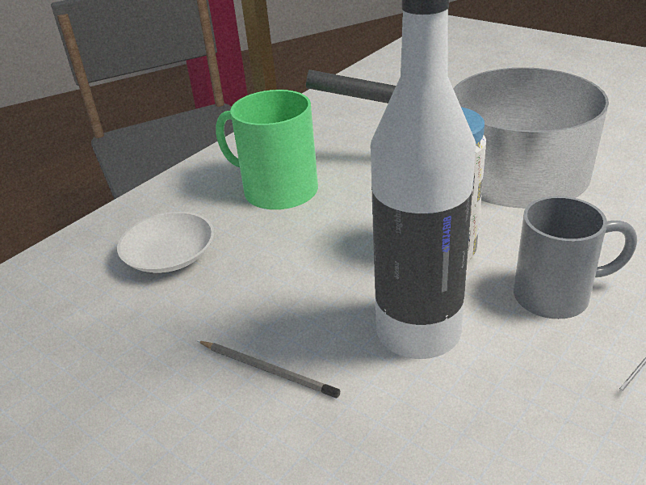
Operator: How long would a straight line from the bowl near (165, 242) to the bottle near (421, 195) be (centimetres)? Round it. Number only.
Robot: 35
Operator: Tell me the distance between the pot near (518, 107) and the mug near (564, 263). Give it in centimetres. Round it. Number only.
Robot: 34
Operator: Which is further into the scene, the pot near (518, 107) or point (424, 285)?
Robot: pot near (518, 107)
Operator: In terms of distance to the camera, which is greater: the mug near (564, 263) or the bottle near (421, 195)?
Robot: mug
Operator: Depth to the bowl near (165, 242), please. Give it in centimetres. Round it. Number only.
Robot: 72
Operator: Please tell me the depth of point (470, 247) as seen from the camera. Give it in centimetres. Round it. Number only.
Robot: 64
